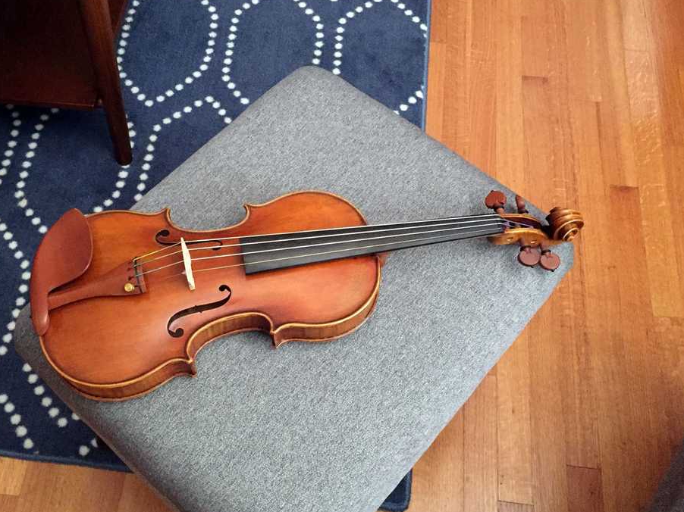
What's the span of the violin at (234, 282) along its longest direction? No need to be exact. Spell it out.

twenty-three inches

Quick check: how far is the violin at (234, 282) from the chin rest at (58, 263)? No need to be exact. Spell it out.

seven inches

How far away from the viewer does the chin rest sit? No need to be exact. Spell it out.

forty-seven inches

